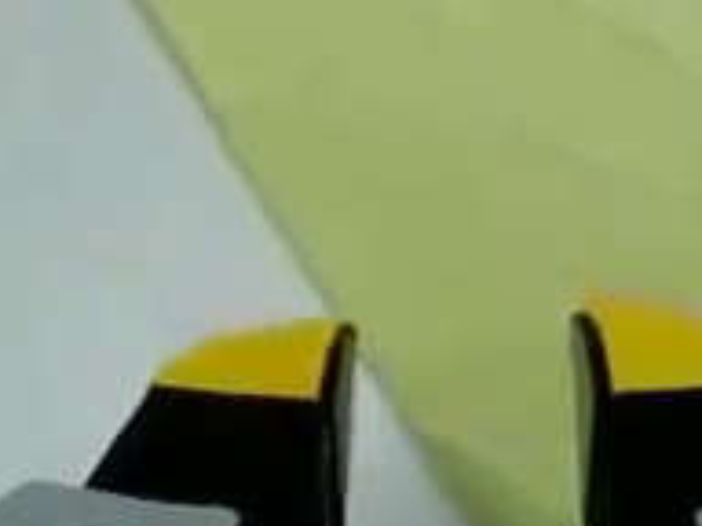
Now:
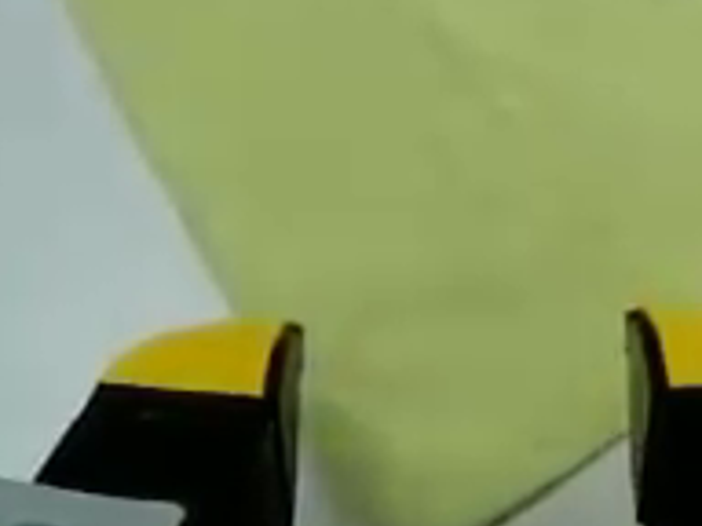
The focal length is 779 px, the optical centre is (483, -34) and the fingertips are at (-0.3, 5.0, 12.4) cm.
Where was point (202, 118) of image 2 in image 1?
[328, 210]
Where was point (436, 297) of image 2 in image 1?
[520, 355]
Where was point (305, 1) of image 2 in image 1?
[408, 108]
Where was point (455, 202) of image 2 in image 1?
[533, 277]
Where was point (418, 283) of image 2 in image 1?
[505, 343]
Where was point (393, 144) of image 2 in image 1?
[483, 229]
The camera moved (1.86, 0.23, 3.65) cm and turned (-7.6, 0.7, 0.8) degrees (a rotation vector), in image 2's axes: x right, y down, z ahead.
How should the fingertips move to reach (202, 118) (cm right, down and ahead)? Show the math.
Same point in image 1: (328, 210)
Lens distortion: large, but it mostly cancels out here
Without the rotation = (328, 210) rotated by (7.6, -0.7, -0.8) degrees = (326, 103)
Shift in x = 326 − 202 = 124 px
Pixels from centre = 326 − 483 = -157 px
Depth = (focal length × move right − pixels from centre × move ahead) / shift = (779 × 1.86 − (-157) × 3.65) / 124 = (1448.94 − (-573.05)) / 124 = 2021.99 / 124 = 16.3 cm
Right of the camera ≈ -6.2 cm
Down from the camera ≈ 3.4 cm
From the fingertips = (right, down, depth) − fingertips = (-6.2, 3.4, 16.3) − (-0.3, 5.0, 12.4) = (-5.9, -1.6, 3.9) cm
Between the fingers? no
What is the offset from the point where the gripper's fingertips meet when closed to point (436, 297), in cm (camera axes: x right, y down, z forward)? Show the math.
Same point in image 1: (520, 355)
Lens distortion: too large to triangulate
Depth ≈ 14.3 cm
Right of the camera ≈ -0.9 cm
Down from the camera ≈ 6.5 cm
From the fingertips = (right, down, depth) − fingertips = (-0.9, 6.5, 14.3) − (-0.3, 5.0, 12.4) = (-0.6, 1.5, 1.9) cm
Between the fingers? no
